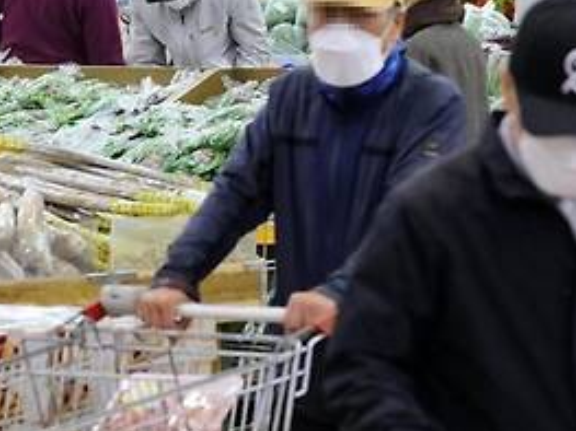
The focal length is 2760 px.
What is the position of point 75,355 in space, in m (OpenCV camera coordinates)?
(-0.45, 0.30, 5.86)

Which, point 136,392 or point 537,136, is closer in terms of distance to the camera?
point 537,136

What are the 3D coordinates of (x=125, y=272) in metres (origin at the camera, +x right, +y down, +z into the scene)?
(-0.49, 0.17, 8.36)

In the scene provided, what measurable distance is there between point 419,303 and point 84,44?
28.8 feet

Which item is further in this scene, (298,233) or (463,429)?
(298,233)

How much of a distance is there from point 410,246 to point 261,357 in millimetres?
1544

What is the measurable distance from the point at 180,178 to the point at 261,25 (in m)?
2.41

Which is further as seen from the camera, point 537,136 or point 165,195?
point 165,195

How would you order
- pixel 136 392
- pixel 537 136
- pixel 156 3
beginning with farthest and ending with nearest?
pixel 156 3
pixel 136 392
pixel 537 136

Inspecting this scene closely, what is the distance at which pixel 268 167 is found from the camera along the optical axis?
20.6 ft

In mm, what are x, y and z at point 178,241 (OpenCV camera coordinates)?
(-243, 58, 6148)

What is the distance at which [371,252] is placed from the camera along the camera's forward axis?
4.05 meters

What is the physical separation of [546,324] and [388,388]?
0.80 feet

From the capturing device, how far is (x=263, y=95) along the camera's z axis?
36.3ft

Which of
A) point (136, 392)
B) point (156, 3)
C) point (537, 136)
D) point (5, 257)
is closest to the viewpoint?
point (537, 136)

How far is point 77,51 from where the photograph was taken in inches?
499

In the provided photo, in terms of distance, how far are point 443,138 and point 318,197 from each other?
0.32 meters

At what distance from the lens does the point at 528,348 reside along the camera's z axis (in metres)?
3.98

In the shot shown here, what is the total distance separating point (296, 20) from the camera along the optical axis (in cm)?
1493

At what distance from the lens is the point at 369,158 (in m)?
6.10

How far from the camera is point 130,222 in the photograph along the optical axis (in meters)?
8.56

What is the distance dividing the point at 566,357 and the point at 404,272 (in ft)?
0.87

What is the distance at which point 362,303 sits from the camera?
4.02 metres
